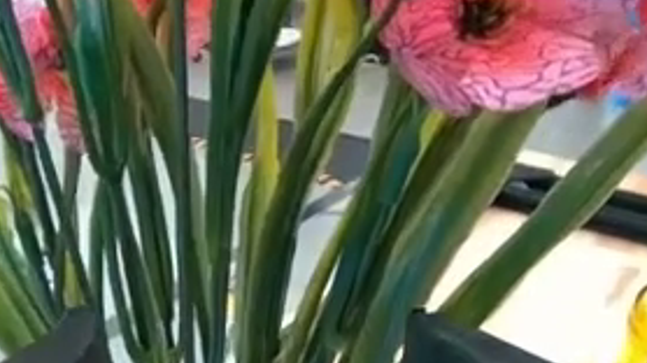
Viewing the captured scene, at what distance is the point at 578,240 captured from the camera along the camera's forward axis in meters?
0.732

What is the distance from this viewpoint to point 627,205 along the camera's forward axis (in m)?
0.768

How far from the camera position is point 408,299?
0.440 feet

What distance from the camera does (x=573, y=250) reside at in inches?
28.00

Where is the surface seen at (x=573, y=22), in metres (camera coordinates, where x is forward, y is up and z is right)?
(0.113, 0.022, 0.034)

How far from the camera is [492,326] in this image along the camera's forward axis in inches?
23.16

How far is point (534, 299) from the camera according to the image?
629mm

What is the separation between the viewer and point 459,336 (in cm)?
9.8

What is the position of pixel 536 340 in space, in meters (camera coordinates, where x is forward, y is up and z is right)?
(0.577, -0.117, 0.151)

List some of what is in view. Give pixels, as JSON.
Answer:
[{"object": "green stems", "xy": [250, 326]}]

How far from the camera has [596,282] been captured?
0.659m
